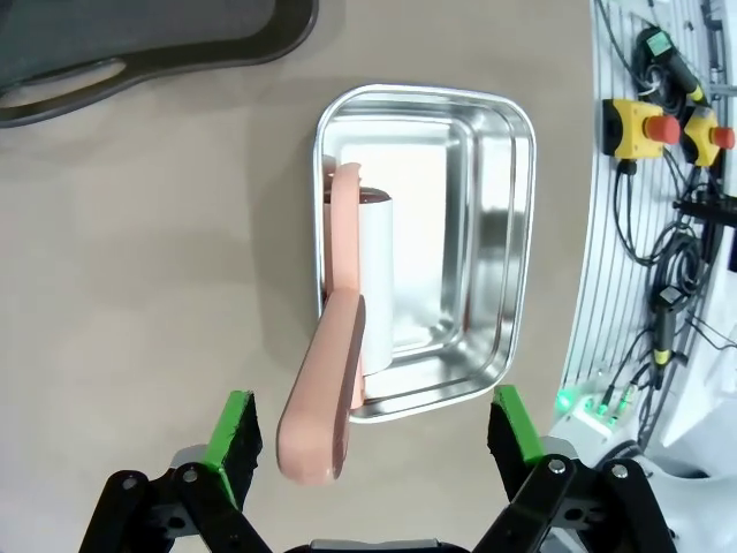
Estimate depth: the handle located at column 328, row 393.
12.3cm, roughly.
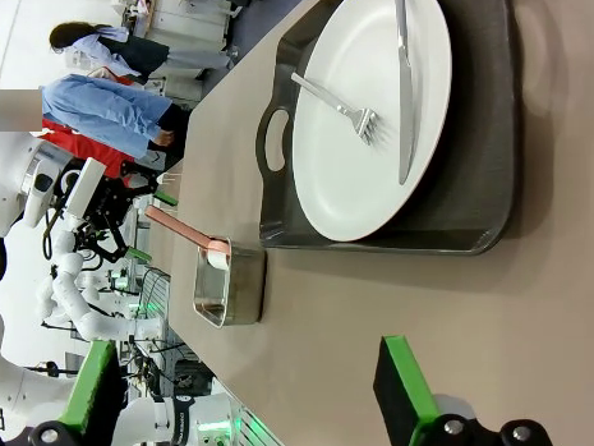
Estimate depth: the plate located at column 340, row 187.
45.8cm, roughly.
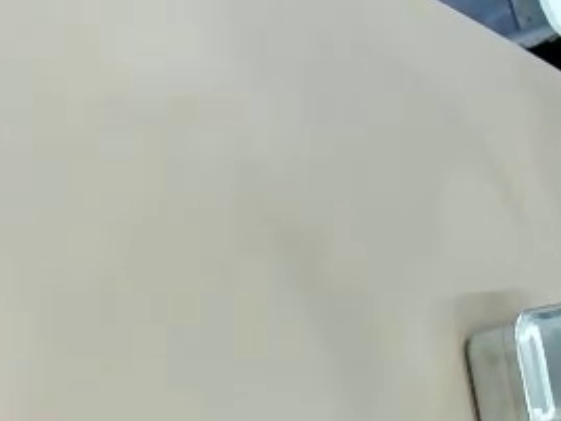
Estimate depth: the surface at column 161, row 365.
38.8cm, roughly.
